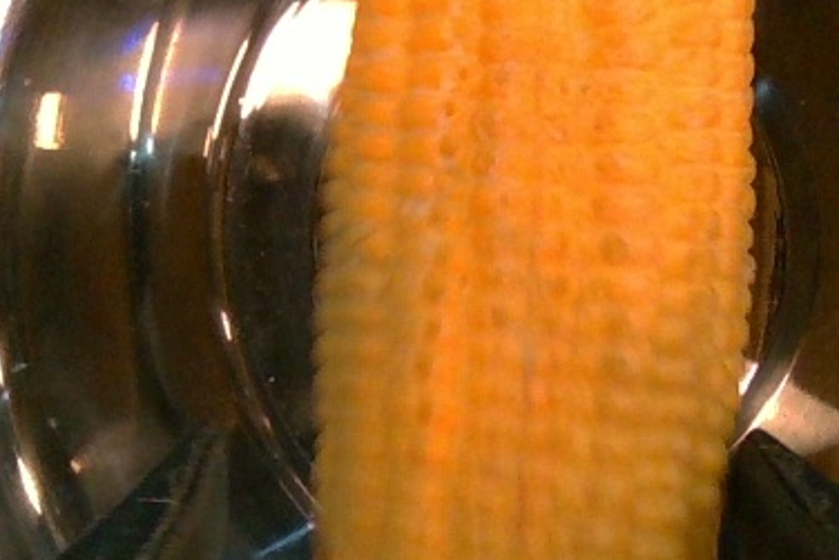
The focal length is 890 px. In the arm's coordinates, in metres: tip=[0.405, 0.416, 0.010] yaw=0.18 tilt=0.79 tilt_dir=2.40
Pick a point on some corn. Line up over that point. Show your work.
Corn: pixel (534, 273)
Spot straight below the gripper: (469, 457)
Offset right in the picture ~ 0.013 m
Offset up in the picture ~ 0.020 m
Picture right, in the arm's axes = (cos(yaw), sin(yaw)) = (cos(0.18), sin(0.18)) = (0.984, 0.179)
Picture up, in the arm's axes = (-sin(yaw), cos(yaw)) = (-0.179, 0.984)
Move = offset right * picture right + offset up * picture up = 0.013 * (0.984, 0.179) + 0.020 * (-0.179, 0.984) = (0.009, 0.022) m
Target = tip + move = (0.405, 0.416) + (0.009, 0.022) = (0.414, 0.438) m
Distance to move = sqrt(0.009**2 + 0.022**2) = 0.024 m
Lined up to begin with (within 0.02 m)? 0.024 >= 0.02, so no
